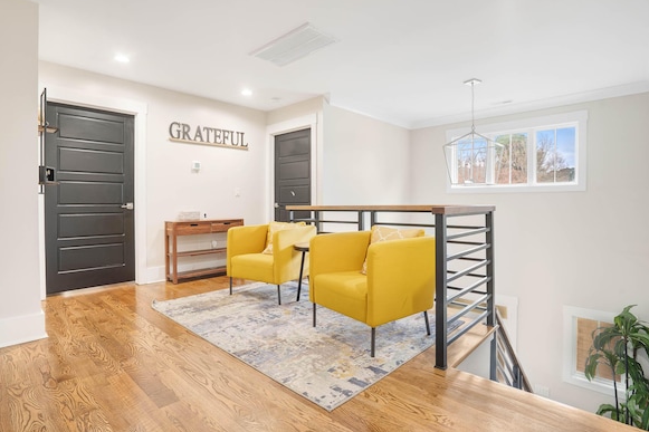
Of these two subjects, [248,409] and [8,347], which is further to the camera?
[8,347]

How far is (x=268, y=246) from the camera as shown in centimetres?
373

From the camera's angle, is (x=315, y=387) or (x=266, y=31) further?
(x=266, y=31)

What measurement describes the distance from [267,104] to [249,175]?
113 centimetres

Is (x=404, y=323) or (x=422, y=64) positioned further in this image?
(x=422, y=64)

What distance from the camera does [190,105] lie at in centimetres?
461

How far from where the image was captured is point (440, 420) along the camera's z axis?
158 cm

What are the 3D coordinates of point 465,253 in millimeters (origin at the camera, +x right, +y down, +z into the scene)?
(934, 252, 2281)

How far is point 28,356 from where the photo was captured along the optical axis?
7.19 ft

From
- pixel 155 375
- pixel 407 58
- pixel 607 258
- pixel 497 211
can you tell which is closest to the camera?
pixel 155 375

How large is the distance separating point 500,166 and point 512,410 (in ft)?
15.6

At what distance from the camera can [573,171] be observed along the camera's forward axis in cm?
487

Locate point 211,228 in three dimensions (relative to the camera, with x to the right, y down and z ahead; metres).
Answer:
(-1.52, 0.16, 4.51)

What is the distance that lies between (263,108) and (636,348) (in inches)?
222

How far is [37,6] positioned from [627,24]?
185 inches

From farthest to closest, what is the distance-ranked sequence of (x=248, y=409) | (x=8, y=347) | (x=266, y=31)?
(x=266, y=31) → (x=8, y=347) → (x=248, y=409)

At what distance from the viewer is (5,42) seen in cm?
234

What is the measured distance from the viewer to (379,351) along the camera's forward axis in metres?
2.29

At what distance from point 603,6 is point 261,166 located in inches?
170

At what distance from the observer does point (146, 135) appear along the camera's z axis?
13.8ft

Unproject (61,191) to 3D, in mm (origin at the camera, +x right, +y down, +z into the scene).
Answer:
(-2871, -269, 3626)

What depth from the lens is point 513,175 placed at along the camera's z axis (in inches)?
215

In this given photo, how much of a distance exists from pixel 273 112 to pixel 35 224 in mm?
3653
